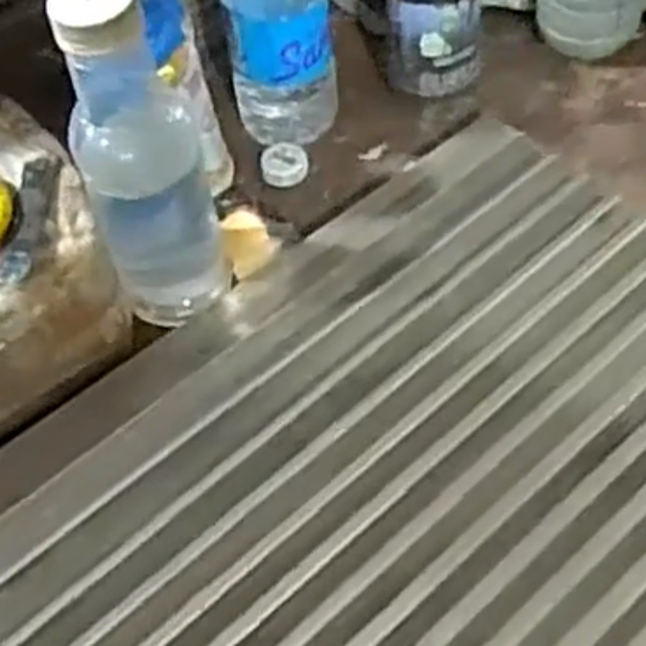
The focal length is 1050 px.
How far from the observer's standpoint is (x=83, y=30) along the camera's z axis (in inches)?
18.31

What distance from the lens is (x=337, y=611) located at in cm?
46.0

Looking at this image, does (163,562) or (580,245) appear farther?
(580,245)

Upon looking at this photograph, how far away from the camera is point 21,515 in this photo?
0.506 metres

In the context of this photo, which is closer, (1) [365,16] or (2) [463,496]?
(2) [463,496]

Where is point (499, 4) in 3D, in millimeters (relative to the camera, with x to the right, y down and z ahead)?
(121, -218, 725)

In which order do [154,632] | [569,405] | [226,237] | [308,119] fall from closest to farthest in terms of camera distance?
[154,632] < [569,405] < [226,237] < [308,119]

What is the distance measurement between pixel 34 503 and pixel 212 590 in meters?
0.103

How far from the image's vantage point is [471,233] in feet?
1.890

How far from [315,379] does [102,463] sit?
0.368 feet

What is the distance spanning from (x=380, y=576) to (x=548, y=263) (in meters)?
0.192

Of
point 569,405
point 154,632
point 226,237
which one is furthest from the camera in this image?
point 226,237

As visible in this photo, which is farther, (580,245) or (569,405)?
(580,245)

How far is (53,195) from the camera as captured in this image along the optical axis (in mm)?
542

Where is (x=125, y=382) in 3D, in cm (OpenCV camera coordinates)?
(-10.7, 3.2, 57.2)

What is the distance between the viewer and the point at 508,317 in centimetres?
53.8

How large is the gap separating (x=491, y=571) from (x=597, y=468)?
72mm

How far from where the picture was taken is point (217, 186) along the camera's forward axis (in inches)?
25.33

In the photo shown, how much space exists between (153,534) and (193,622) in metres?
0.048

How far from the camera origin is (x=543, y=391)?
51.3 cm

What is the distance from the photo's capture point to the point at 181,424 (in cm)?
51.8

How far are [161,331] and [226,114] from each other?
0.572 feet

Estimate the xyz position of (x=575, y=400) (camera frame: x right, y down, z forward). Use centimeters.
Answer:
(12.2, 3.7, 50.8)
